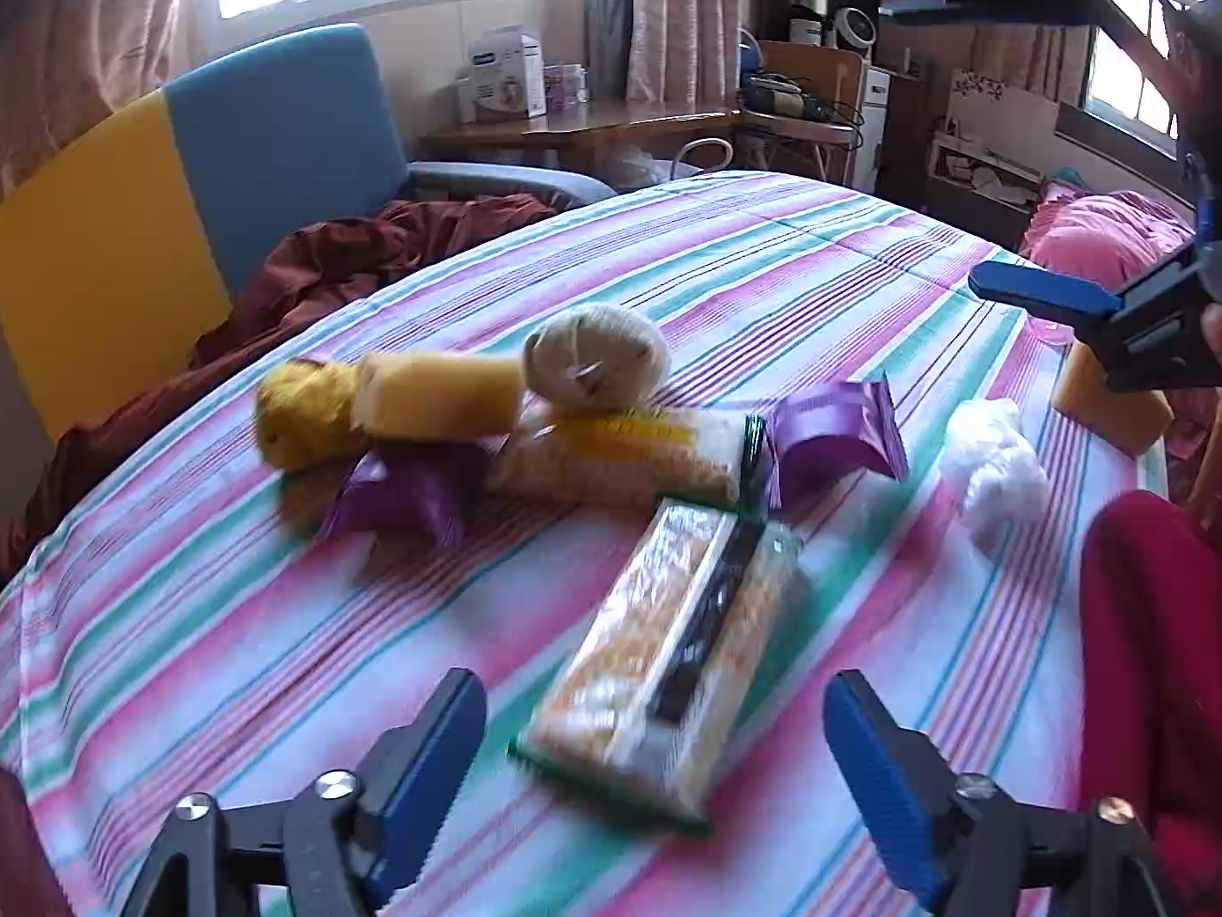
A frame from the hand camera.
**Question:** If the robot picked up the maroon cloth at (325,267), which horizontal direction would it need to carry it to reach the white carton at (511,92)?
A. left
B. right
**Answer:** B.

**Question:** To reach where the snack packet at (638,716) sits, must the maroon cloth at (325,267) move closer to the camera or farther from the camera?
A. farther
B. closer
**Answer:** B.

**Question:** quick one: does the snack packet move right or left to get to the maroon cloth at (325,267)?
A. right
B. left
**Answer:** B.

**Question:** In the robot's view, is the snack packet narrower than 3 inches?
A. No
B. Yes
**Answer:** B.

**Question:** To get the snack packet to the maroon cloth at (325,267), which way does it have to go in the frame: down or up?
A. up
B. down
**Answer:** A.

